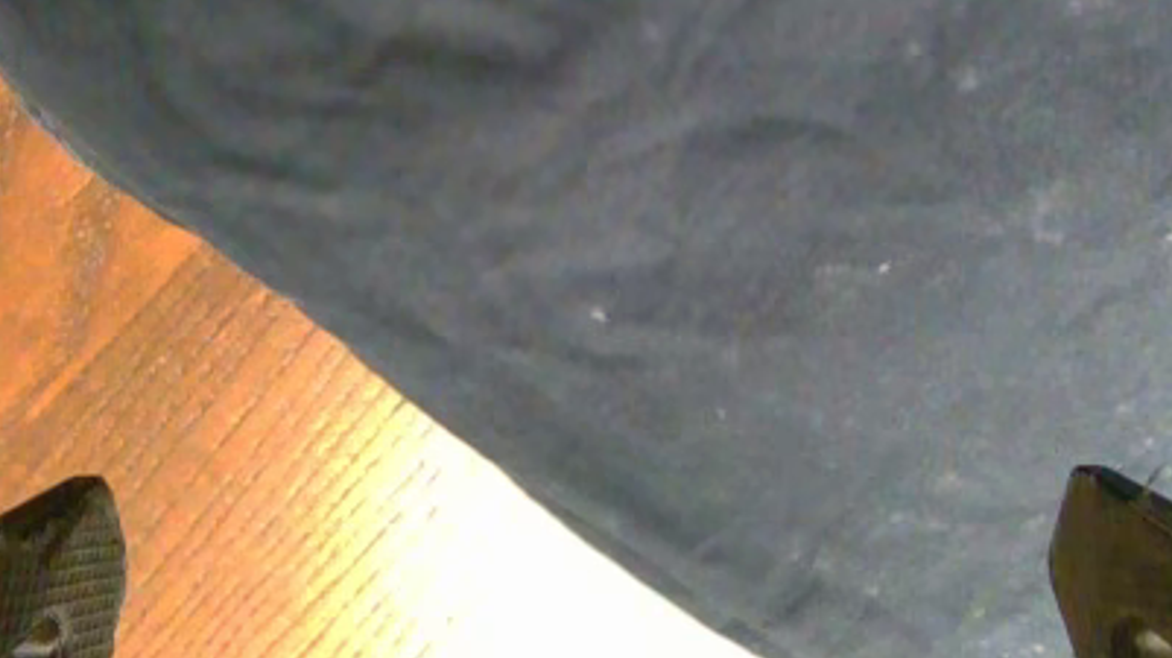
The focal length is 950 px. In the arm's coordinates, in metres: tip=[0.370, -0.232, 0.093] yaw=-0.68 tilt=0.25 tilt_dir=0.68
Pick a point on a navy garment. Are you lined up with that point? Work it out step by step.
Navy garment: at (831, 71)
Spot straight below the gripper: (555, 290)
Offset right in the image ~ 0.052 m
Offset up in the image ~ 0.044 m
Image right, in the arm's axes = (cos(yaw), sin(yaw)) = (cos(-0.68), sin(-0.68)) = (0.778, -0.629)
Image up, in the arm's axes = (-sin(yaw), cos(yaw)) = (0.629, 0.778)
Move = offset right * image right + offset up * image up = 0.052 * (0.778, -0.629) + 0.044 * (0.629, 0.778) = (0.068, 0.002) m
Target = tip + move = (0.370, -0.232) + (0.068, 0.002) = (0.438, -0.230) m
Distance to move = sqrt(0.068**2 + 0.002**2) = 0.068 m
Lined up (within 0.02 m)? 0.068 >= 0.02, so no
